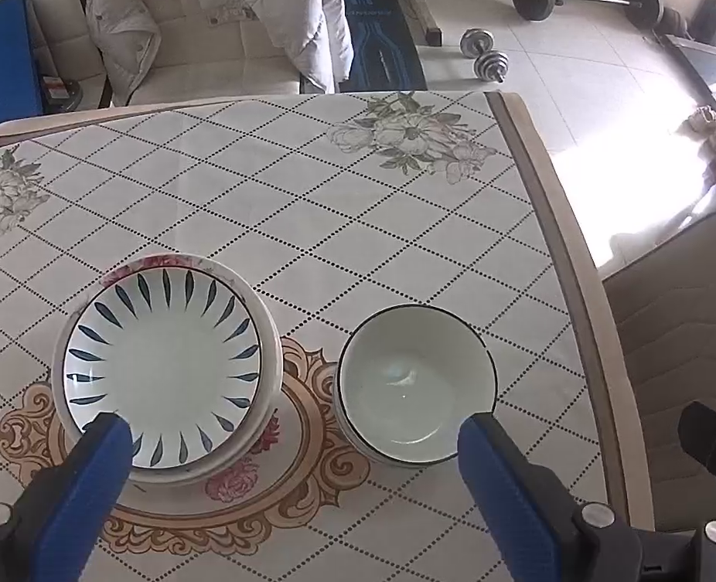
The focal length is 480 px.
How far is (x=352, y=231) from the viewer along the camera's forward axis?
0.479m

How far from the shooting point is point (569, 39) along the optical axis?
74.33 inches

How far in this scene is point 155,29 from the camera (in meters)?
0.874

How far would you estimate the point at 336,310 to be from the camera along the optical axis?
0.441 metres

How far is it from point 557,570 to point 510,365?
1.244ft

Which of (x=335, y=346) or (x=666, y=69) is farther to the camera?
(x=666, y=69)

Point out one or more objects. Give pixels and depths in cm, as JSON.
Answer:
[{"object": "table", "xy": [367, 193], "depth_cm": 50.0}, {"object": "nested bowls", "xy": [415, 385], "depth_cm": 37.1}]

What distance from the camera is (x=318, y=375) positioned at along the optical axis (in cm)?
41.4

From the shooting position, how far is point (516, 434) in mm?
402

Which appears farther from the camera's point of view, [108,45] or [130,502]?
[108,45]

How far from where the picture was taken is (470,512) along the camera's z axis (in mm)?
371

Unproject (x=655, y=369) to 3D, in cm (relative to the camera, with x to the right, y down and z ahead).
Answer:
(43.8, 11.2, 58.9)

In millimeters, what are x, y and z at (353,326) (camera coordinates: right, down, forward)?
(-4, 33, 435)

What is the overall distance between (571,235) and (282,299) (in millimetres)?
326

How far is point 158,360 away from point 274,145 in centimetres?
27.8

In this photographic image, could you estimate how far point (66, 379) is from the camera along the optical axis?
1.132 ft

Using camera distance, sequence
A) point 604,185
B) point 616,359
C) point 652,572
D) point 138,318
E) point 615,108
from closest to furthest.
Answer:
1. point 652,572
2. point 138,318
3. point 616,359
4. point 604,185
5. point 615,108

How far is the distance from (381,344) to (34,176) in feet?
1.580
